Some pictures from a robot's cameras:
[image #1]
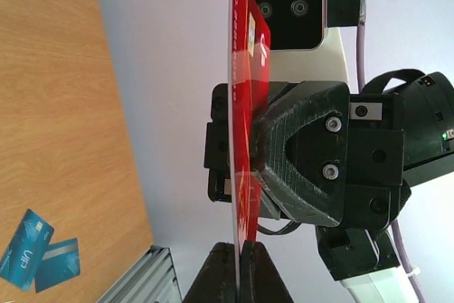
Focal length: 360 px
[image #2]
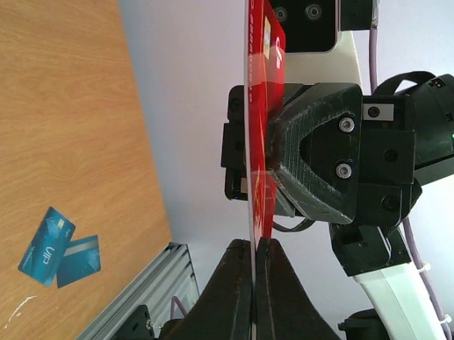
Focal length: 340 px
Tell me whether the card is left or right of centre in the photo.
left
